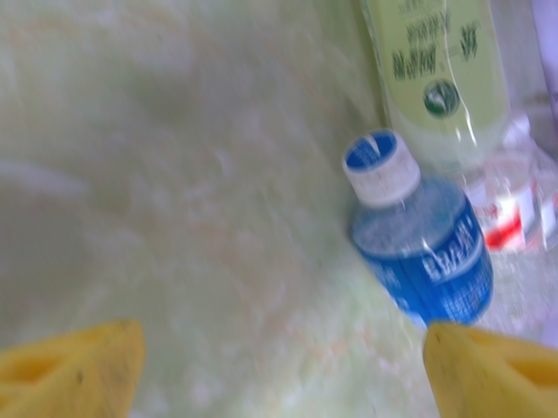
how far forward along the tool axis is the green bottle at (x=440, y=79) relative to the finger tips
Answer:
104mm
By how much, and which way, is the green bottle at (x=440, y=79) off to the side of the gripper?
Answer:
74mm to the right
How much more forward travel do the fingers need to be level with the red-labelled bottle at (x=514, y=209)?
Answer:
137mm
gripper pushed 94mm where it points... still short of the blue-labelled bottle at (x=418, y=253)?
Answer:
no
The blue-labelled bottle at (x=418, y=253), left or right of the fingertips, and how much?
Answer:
63mm to the right
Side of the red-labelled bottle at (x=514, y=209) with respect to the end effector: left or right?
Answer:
right
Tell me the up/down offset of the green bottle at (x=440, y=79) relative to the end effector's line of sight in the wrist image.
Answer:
48mm up
